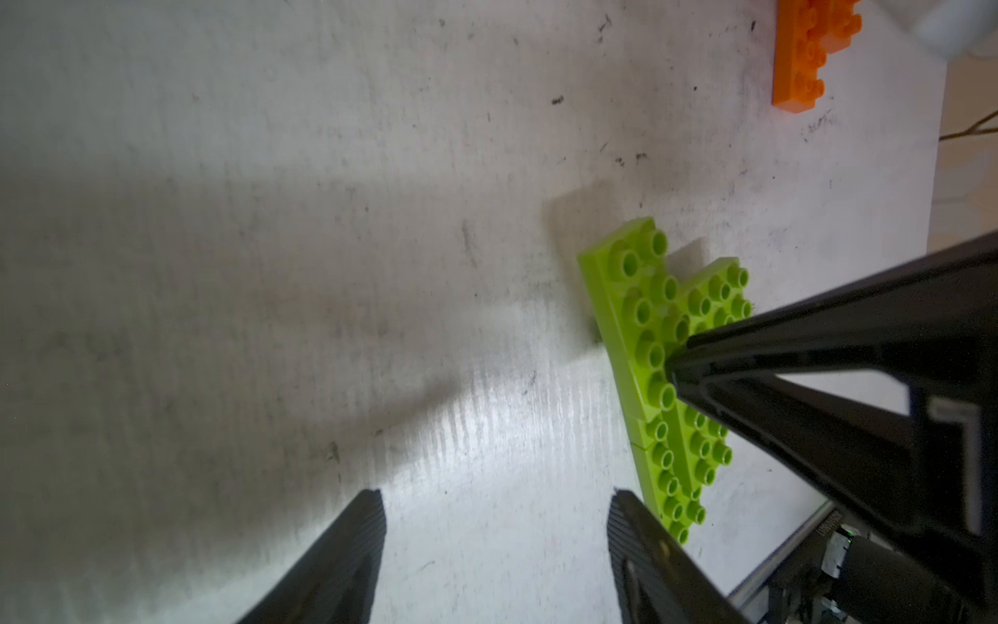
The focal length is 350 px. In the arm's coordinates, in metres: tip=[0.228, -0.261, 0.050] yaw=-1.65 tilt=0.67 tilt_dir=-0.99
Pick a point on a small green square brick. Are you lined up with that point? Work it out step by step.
Small green square brick: pixel (649, 310)
Going straight down, the gripper lands at: (444, 453)
Gap right in the image ≈ 0.081 m
Gap up in the image ≈ 0.046 m
Image right, in the arm's axes = (cos(yaw), sin(yaw)) = (cos(-1.65), sin(-1.65)) = (-0.079, -0.997)
Image up, in the arm's axes = (-sin(yaw), cos(yaw)) = (0.997, -0.079)
Move = gap right × image right + gap up × image up = 0.081 × (-0.079, -0.997) + 0.046 × (0.997, -0.079) = (0.039, -0.084) m
Target = tip + move = (0.228, -0.261) + (0.039, -0.084) = (0.267, -0.345) m
Distance to move = √(0.039² + (-0.084)²) = 0.093 m
Lined up (within 0.02 m)? 0.093 ≥ 0.02, so no
